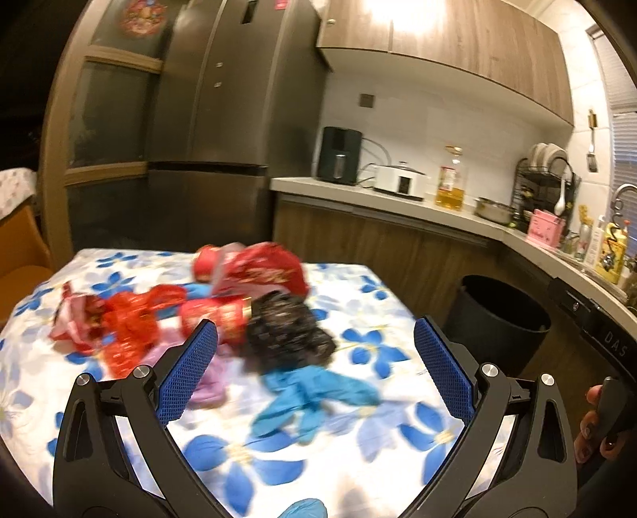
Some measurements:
4 inches: is the blue glove at 314,392 farther than that from the camera?

Yes

14 inches: is the spot at pixel 286,456 farther than that from the camera?

No

30 inches: is the spot at pixel 444,121 farther than that from the camera?

Yes

